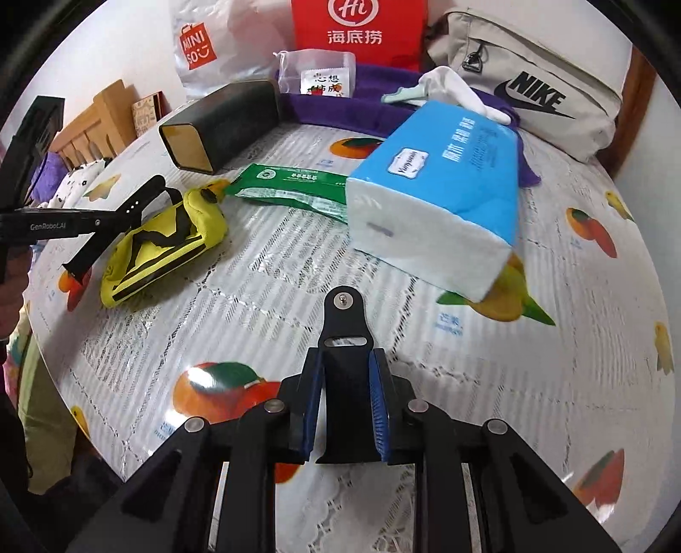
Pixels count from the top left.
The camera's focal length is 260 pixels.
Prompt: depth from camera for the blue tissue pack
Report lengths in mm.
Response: 111 mm

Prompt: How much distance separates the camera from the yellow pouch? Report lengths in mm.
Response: 142 mm

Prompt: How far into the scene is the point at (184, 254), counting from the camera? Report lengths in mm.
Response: 140 mm

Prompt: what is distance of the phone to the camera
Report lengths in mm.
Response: not in this picture

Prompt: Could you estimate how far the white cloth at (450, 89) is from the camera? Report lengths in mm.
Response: 194 mm

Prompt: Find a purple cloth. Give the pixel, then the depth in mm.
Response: (370, 111), 220 mm

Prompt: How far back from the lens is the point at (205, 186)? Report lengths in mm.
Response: 210 mm

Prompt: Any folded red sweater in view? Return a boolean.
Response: false

